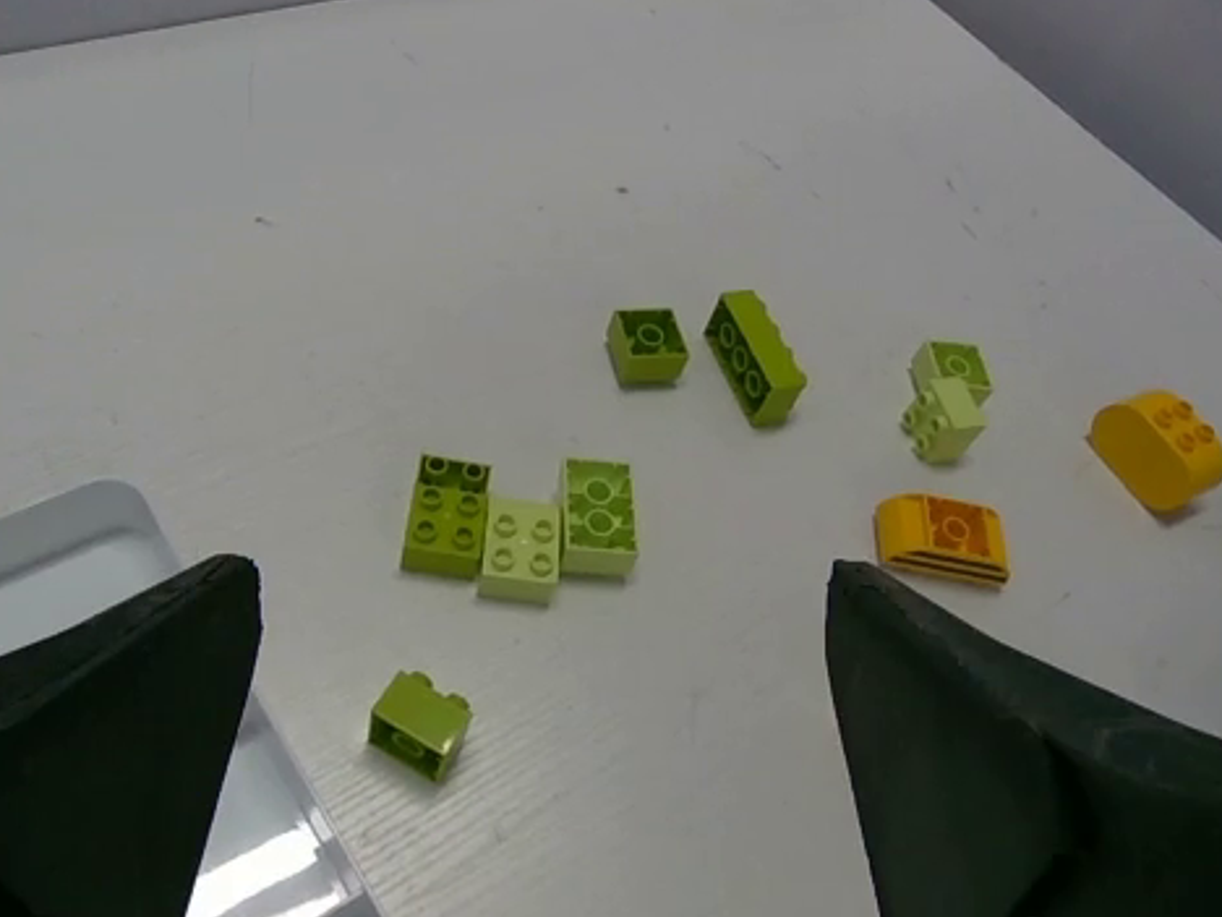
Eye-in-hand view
Prompt: If fog creeps into the image from the top edge, which of the green cube near (421, 724) or the green brick near (763, 377) is swallowed first?
Response: the green brick

Prompt: From the camera's view, which side of the green cube near (421, 724) should I push, left or right, to slide it away from the green brick near (763, 377)?
Response: right

Prompt: Reading this image like a line of English text, which would you reach first, the green cube near (421, 724) or the green brick near (763, 377)?
Response: the green cube

